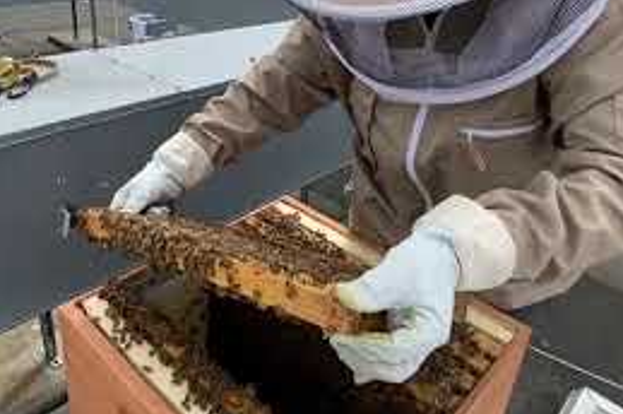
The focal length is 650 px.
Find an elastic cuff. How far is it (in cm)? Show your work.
Location: (475, 241)
Opposite edges: (443, 203), (503, 282)
Size in the image = √((503 - 443)² + (282 - 203)²) = 99 px
Physical size ≈ 11.0 cm
Distance = focal length · physical size / size in the image = 650 · 11.0 / 99 = 72.2 cm
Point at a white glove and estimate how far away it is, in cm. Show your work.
Location: (405, 309)
Opposite edges: (359, 383), (441, 232)
Size in the image = √((441 - 359)² + (383 - 232)²) = 172 px
Physical size ≈ 18.7 cm
Distance = focal length · physical size / size in the image = 650 · 18.7 / 172 = 70.7 cm
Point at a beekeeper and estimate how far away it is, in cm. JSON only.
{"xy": [460, 54], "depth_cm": 78.5}
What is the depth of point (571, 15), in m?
0.73
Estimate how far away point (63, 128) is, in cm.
104.5
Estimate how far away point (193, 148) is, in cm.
105.0
